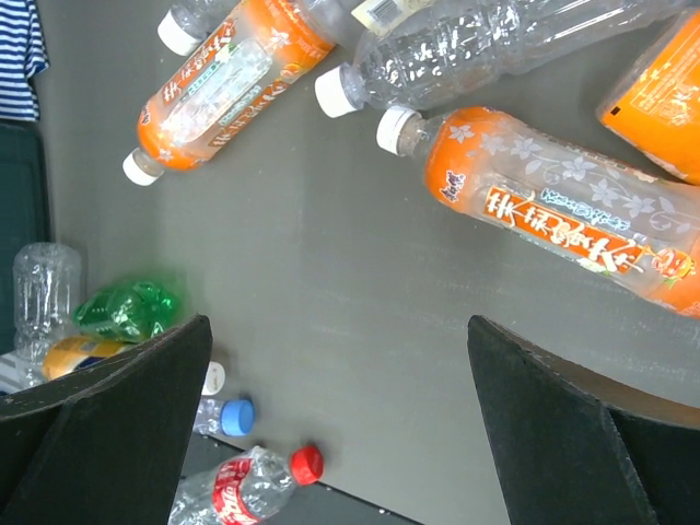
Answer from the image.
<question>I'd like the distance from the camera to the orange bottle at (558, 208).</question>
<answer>roughly 0.227 m</answer>
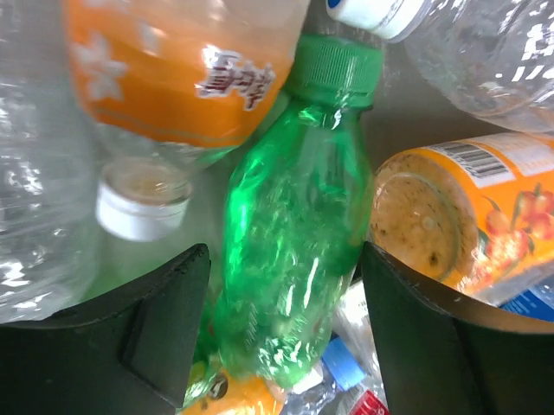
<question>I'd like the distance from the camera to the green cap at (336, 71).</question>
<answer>roughly 0.102 m</answer>
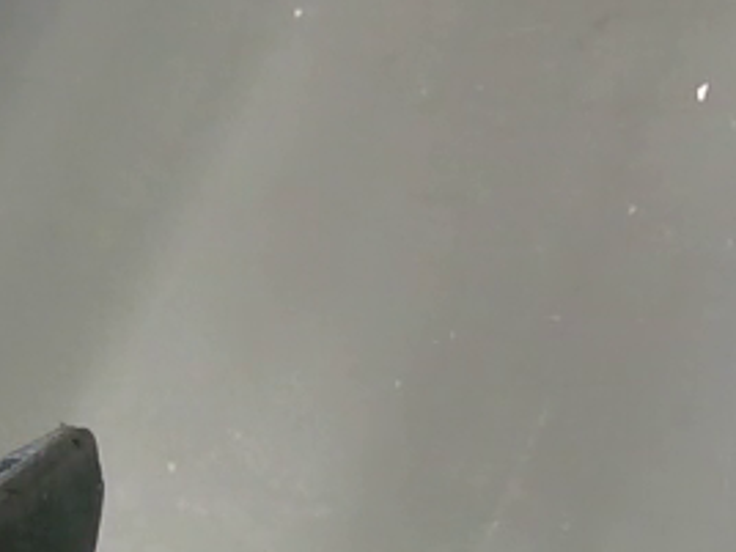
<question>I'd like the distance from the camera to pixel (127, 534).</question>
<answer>roughly 0.421 m</answer>
